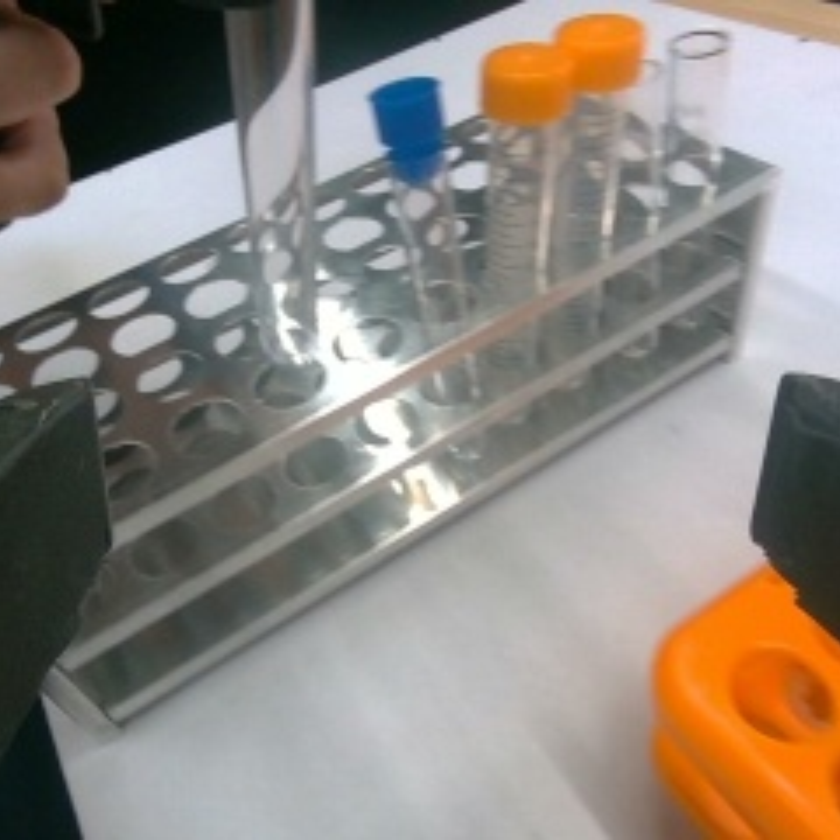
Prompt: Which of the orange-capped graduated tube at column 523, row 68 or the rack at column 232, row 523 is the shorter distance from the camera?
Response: orange-capped graduated tube

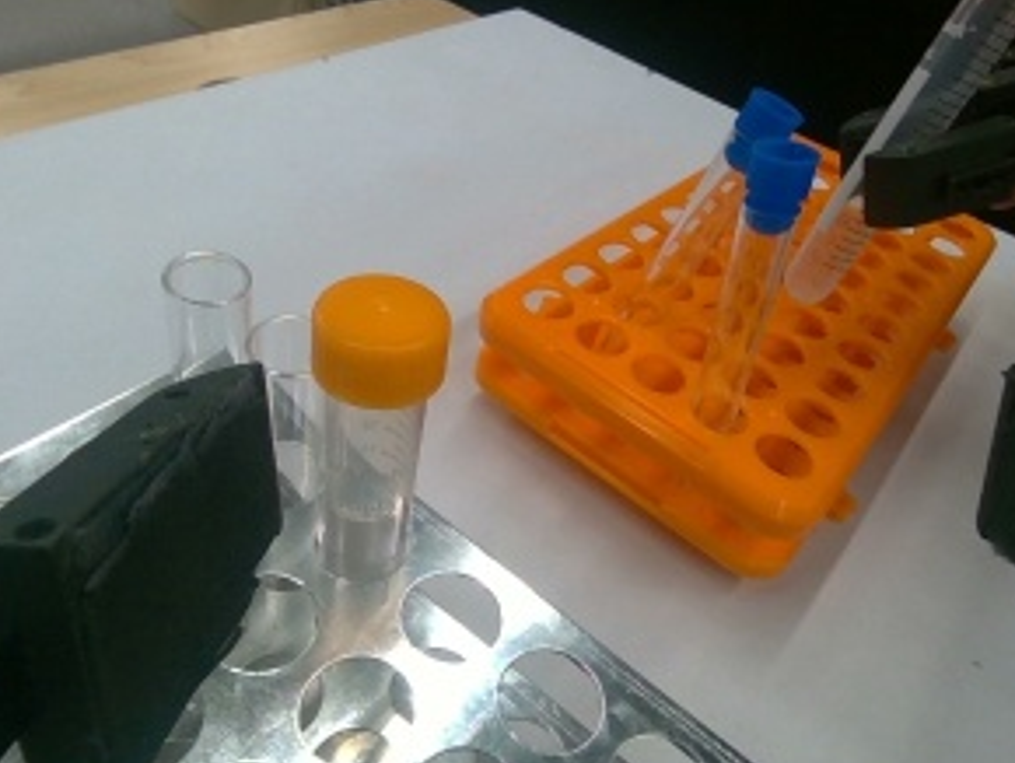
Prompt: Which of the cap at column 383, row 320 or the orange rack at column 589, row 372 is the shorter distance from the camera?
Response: cap

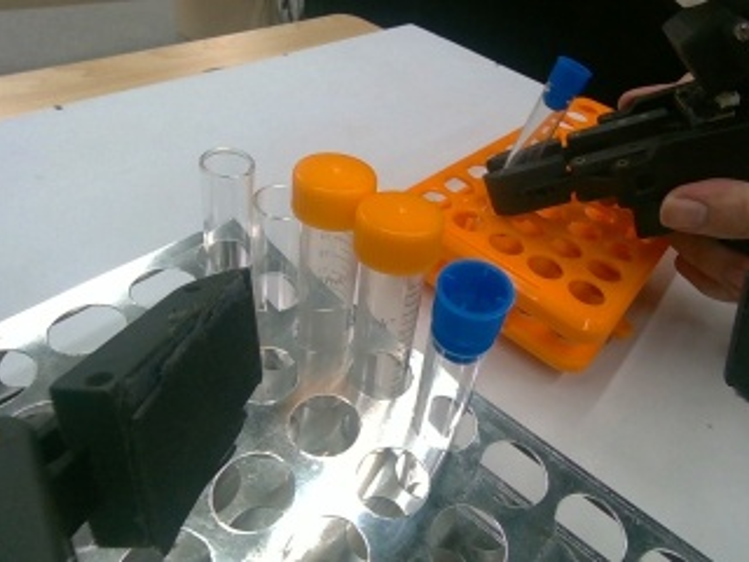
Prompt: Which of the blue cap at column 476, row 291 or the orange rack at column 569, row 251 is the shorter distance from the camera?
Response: blue cap

